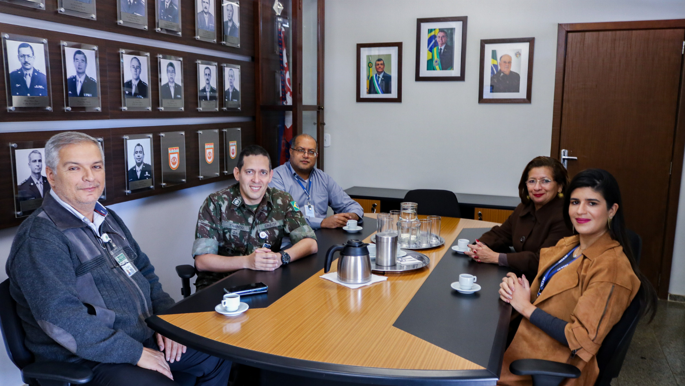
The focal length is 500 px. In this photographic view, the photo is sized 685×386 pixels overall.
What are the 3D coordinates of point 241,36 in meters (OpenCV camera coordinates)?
(-0.78, -1.21, 3.85)

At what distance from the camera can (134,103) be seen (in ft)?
9.59

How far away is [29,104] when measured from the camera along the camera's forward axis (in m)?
2.32

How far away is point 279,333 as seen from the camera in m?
1.52

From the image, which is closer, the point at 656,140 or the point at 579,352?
the point at 579,352

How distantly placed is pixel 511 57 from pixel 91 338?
3707 millimetres

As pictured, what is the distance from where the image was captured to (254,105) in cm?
409

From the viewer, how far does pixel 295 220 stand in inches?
100

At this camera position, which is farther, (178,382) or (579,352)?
(178,382)

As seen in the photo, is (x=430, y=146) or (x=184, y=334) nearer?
(x=184, y=334)

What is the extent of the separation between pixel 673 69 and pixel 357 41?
2.55 metres

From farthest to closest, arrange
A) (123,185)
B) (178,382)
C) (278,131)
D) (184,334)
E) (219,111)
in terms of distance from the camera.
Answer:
(278,131), (219,111), (123,185), (178,382), (184,334)

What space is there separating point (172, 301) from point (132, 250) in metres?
0.29

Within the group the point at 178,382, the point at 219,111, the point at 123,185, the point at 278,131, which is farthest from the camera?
the point at 278,131

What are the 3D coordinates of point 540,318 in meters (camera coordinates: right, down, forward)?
(0.68, 0.43, 1.72)

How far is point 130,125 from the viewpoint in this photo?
9.77ft

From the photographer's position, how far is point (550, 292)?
5.88 ft

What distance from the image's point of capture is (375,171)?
4758mm

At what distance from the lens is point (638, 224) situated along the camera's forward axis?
4.09 m

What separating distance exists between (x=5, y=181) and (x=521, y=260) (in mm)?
2345

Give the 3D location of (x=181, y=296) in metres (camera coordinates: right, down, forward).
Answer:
(-1.14, 0.73, 3.54)

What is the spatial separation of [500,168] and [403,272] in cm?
255

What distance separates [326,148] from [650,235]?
2885 mm
